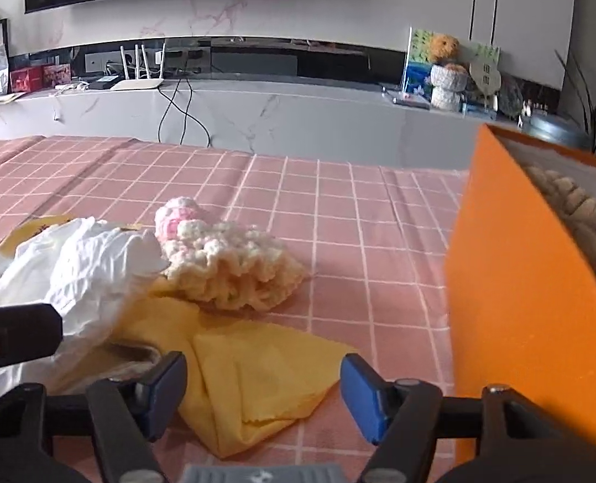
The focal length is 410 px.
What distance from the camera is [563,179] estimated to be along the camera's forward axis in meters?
0.19

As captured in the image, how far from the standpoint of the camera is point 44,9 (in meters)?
1.30

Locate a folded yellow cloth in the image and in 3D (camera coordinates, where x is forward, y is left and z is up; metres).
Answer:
(260, 377), at (0.197, 0.018, -0.067)

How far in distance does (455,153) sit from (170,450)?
1.46m

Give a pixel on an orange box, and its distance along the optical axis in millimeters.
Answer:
(531,311), 132 millimeters

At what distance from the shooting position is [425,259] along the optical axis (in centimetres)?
31.1

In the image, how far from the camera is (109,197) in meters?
0.37

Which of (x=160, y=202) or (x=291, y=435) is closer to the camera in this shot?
(x=291, y=435)

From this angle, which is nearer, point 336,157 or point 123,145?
point 123,145

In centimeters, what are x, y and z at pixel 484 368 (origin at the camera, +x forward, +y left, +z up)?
(16.7, -8.5, -5.6)

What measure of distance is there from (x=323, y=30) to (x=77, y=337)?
1.57m

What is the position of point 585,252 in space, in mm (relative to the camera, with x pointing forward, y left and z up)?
(146, -123, -3)

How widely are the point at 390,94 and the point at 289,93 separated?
15.31 inches

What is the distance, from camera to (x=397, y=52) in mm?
1485

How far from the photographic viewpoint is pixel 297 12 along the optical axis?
4.647 feet

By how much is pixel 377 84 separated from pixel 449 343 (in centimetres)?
151.9

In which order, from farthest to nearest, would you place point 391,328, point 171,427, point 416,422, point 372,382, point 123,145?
point 123,145, point 391,328, point 171,427, point 372,382, point 416,422

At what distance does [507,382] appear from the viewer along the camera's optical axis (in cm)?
13.6

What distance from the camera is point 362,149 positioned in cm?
143.4
